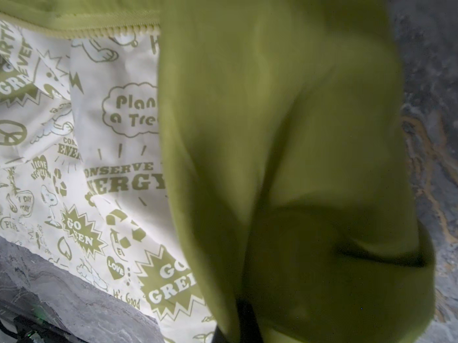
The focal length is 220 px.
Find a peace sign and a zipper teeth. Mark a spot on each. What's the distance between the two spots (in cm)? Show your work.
Peace sign: at (6, 133), depth ~ 20.5 cm
Zipper teeth: at (110, 30), depth ~ 11.4 cm
Difference in the image plane ~ 15.2 cm
Depth difference = 20.5 - 11.4 = 9.1 cm
Distance = sqrt(difference in the image plane**2 + depth difference**2) = sqrt(15.2**2 + 9.1**2) = 17.7 cm
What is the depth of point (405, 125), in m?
0.11
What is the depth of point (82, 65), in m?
0.13
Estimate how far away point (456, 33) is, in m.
0.10
